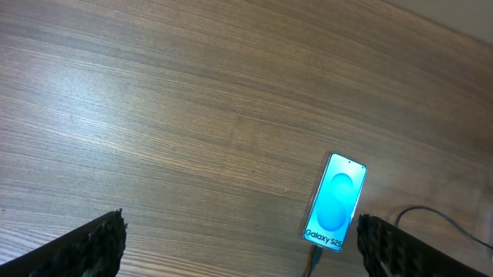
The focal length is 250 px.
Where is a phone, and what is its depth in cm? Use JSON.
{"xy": [333, 208], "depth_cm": 39.9}
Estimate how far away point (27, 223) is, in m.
0.320
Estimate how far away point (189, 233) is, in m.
0.359
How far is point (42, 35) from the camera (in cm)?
34.3
